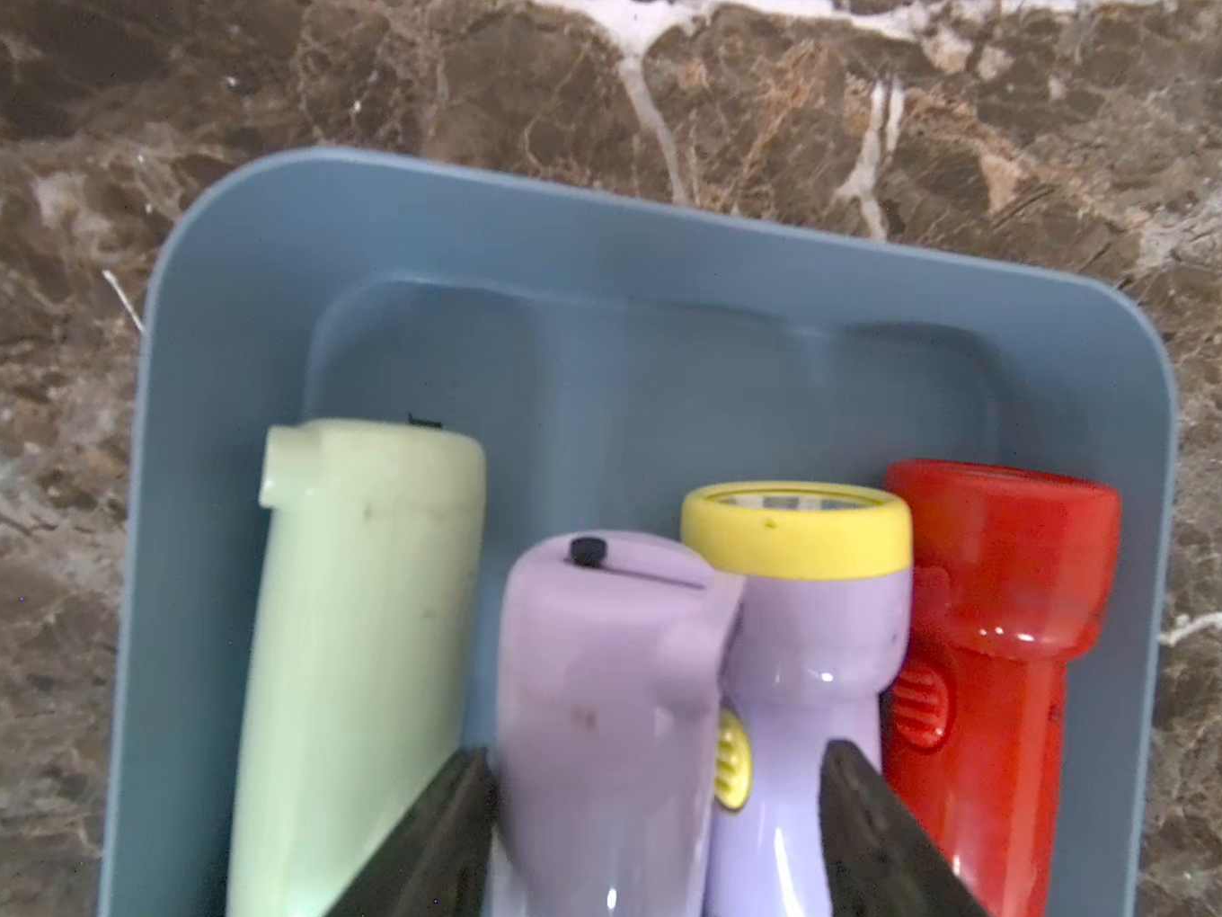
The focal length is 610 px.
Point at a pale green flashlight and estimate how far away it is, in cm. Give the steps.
Position in the image: (353, 628)
Opposite edges: (247, 692), (461, 719)
Apparent size = √((461 - 247)² + (719 - 692)²) = 216 px
Actual size ≈ 3.5 cm
Distance from the camera = focal length · actual size / apparent size = 610 · 3.5 / 216 = 9.9 cm
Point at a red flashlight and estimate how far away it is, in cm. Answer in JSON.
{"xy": [999, 628], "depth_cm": 11.8}
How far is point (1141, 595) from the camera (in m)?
0.124
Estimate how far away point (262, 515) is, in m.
0.118
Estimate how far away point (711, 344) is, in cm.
14.5
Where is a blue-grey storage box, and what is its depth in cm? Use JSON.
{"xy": [635, 318], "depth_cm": 14.2}
